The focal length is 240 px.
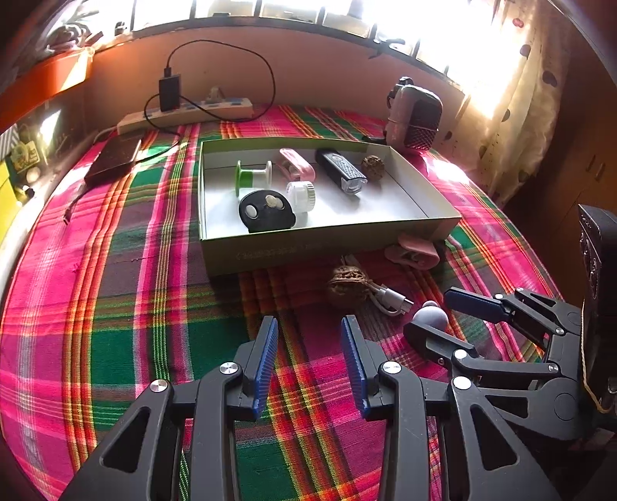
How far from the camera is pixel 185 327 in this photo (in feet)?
0.416

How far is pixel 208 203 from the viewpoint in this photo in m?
0.195

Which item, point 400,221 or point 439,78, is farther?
point 439,78

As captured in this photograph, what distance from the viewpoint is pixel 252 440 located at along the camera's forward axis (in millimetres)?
95

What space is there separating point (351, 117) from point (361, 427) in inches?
23.14

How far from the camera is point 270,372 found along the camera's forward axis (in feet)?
0.296

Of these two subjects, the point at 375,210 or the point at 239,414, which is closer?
the point at 239,414

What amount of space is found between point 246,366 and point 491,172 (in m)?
0.927

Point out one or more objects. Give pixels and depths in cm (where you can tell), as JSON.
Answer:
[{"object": "shallow cardboard box", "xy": [292, 251], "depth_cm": 15.8}, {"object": "white USB cable", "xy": [385, 296]}, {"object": "dark phone", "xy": [114, 155]}, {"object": "pink clip", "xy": [415, 251], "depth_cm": 17.5}, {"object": "power strip", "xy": [185, 112], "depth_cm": 30.8}]

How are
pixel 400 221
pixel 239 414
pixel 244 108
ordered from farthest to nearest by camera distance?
pixel 244 108, pixel 400 221, pixel 239 414

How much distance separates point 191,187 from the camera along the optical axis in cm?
20.9

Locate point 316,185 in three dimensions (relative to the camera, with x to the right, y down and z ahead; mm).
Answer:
(9, -81, 243)

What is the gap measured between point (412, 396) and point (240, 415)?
0.183 ft

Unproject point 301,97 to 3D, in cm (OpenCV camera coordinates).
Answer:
(-1.7, -38.9, 46.5)

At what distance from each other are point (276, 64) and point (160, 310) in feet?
1.736

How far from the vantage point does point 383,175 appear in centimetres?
26.7

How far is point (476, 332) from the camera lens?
16.3cm

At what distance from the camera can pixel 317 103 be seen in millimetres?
490
